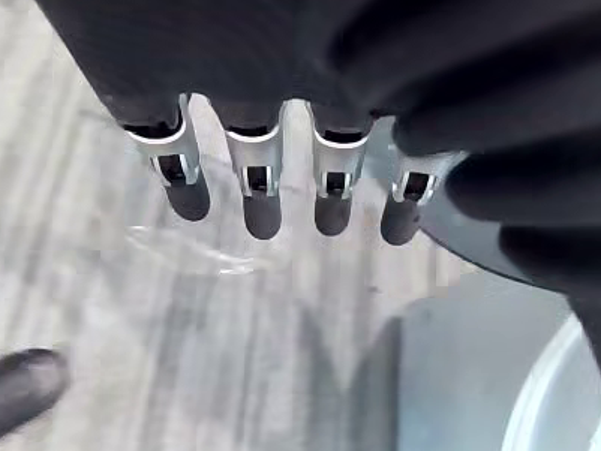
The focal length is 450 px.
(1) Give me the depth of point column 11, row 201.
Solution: Roughly 639 mm
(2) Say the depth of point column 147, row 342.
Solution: Roughly 611 mm
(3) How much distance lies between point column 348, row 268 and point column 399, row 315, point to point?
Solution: Roughly 117 mm
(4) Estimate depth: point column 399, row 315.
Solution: Roughly 732 mm
